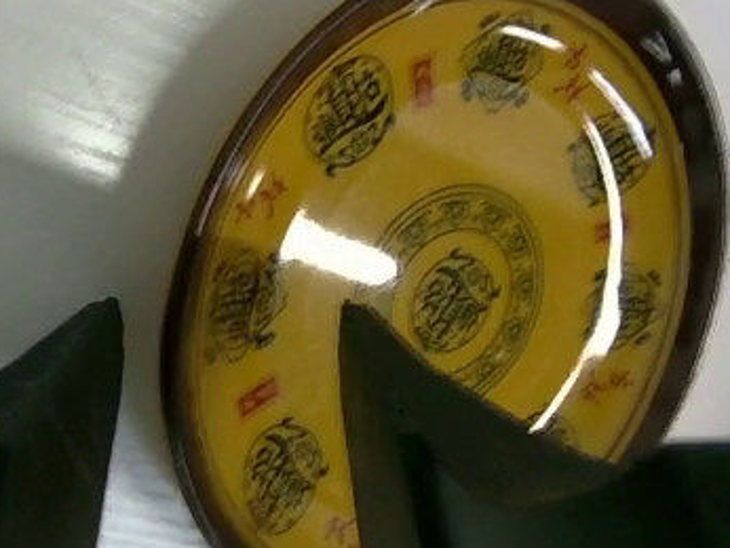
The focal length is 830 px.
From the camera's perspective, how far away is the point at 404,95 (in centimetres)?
16.6

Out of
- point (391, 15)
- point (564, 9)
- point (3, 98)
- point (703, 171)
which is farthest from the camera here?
point (703, 171)

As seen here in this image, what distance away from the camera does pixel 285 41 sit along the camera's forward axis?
0.153 meters

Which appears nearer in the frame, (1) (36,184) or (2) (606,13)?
(1) (36,184)

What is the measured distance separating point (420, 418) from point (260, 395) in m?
0.079

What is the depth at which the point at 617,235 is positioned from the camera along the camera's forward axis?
0.699 ft

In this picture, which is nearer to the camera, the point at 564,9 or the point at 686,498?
the point at 686,498

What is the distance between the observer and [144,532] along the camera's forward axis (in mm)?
164

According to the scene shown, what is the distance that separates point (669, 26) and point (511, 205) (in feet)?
0.174

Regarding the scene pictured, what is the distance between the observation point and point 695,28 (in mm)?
218

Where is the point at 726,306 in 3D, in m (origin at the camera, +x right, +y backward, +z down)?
(0.106, -0.258, 0.009)

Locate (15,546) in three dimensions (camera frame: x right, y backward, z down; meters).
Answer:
(-0.037, -0.085, 0.029)

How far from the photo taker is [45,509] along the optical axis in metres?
0.096

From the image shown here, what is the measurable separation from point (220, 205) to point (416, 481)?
8.3 cm

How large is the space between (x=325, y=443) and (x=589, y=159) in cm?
9.1

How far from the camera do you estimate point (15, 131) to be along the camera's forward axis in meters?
0.129

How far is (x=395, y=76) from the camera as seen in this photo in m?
0.163

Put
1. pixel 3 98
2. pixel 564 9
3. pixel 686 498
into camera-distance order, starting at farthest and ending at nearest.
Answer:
pixel 564 9 → pixel 3 98 → pixel 686 498

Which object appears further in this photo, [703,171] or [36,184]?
[703,171]

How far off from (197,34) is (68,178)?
34mm

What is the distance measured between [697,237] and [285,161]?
0.392 ft

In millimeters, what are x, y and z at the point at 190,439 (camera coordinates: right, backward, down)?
(-33, -153, 31)

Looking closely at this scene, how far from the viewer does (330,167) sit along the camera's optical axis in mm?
161
